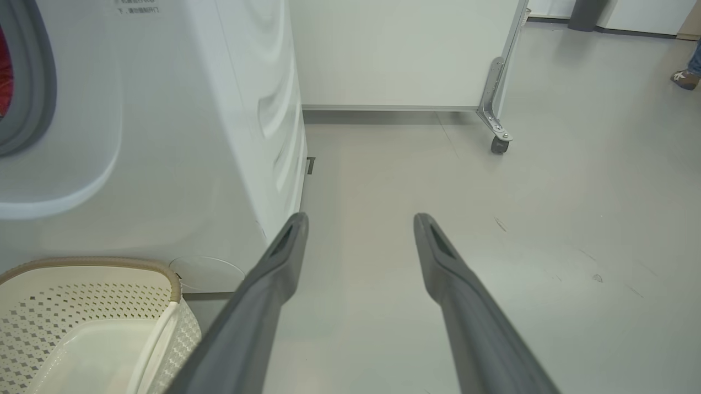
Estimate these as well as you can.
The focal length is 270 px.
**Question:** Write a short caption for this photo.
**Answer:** Robot gripper beside a laundry machine and basket

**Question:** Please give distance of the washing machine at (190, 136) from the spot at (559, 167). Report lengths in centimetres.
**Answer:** 85.3

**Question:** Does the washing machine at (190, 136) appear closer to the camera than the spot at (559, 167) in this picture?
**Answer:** Yes

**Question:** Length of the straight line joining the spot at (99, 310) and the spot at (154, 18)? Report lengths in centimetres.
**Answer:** 43.3

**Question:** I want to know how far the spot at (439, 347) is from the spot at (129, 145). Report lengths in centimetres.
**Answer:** 44.5

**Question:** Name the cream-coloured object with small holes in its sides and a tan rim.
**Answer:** It is a plastic laundry basket.

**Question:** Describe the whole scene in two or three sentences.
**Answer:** A two-fingered grey gripper reaches out over a smooth, pale grey floor. On the left are a white front-loading laundry machine and an empty cream basket with a perforated pattern. A white panel on a wheeled metal stand is ahead, and part of a person's foot shows at the far right.

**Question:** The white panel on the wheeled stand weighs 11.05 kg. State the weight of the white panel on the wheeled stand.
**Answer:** 11.05 kg

